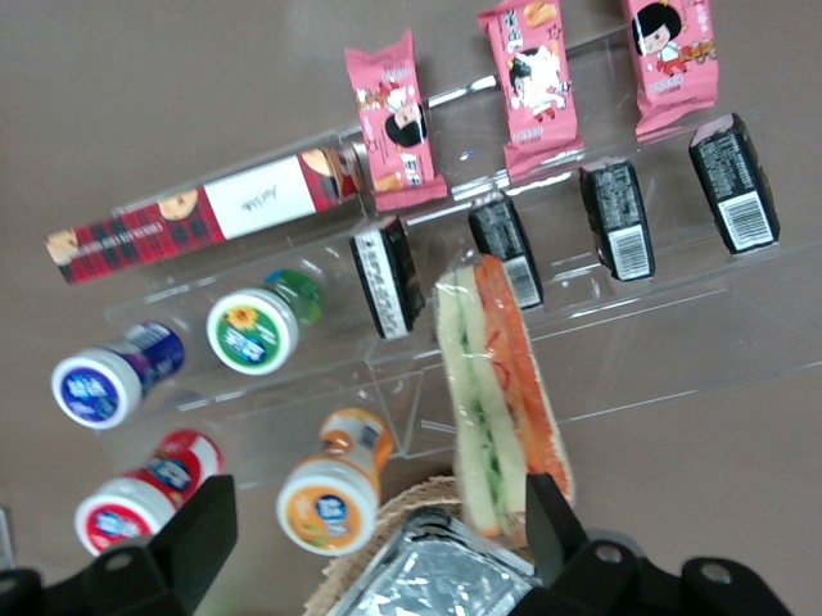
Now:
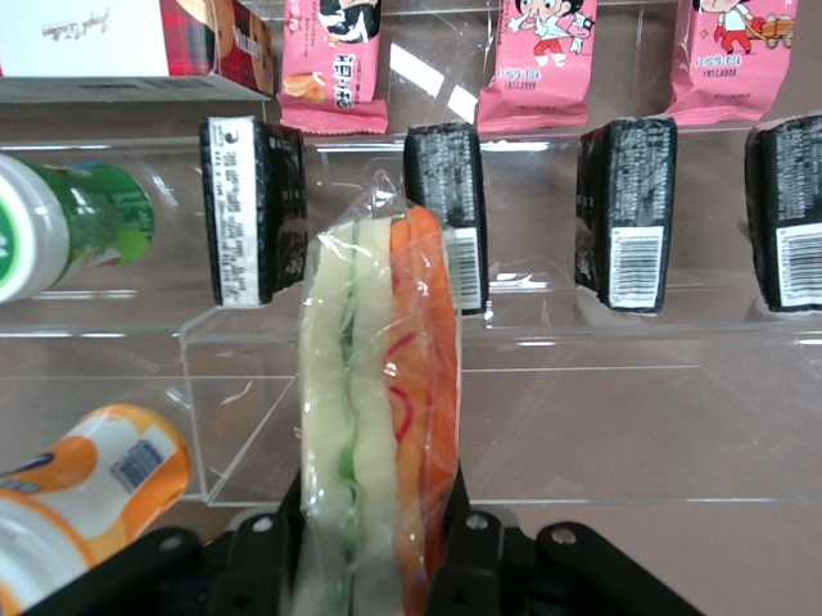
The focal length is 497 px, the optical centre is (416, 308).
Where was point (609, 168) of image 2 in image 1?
[597, 200]
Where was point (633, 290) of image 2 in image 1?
[632, 267]
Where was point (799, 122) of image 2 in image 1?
[710, 138]
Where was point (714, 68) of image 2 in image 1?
[664, 89]
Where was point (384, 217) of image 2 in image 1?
[469, 265]
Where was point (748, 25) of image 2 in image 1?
[679, 53]
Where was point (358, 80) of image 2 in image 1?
[422, 168]
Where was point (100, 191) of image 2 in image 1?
[294, 289]
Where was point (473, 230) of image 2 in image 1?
[523, 257]
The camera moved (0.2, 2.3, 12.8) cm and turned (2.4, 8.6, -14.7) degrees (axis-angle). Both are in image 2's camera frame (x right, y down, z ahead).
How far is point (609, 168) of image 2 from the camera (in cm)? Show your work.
Match in image 1: (597, 200)
Lens distortion: small
Corrected for the turn = (597, 200) rotated by (-2.4, -8.6, 14.7) degrees = (534, 263)
Parallax in y = 263 − 168 = 95 px
Pixels from centre = 263 − 308 = -45 px
Depth = (focal length × move down − pixels from centre × move ahead) ÷ parallax = (497 × 2.3 − (-45) × 12.8) ÷ 95 = (1143.1 − (-576)) ÷ 95 = 1719.1 ÷ 95 = 18.1 cm
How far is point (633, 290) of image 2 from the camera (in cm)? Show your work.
Match in image 1: (632, 267)
Lens distortion: small
Corrected for the turn = (632, 267) rotated by (-2.4, -8.6, 14.7) degrees = (549, 333)
Parallax in x = 549 − 633 = -84 px
Pixels from centre = 549 − 416 = 133 px
Depth = (focal length × move right − pixels from centre × move ahead) ÷ parallax = (497 × 0.2 − 133 × 12.8) ÷ (-84) = (99.4 − 1702.4) ÷ (-84) = -1603 ÷ (-84) = 19.1 cm
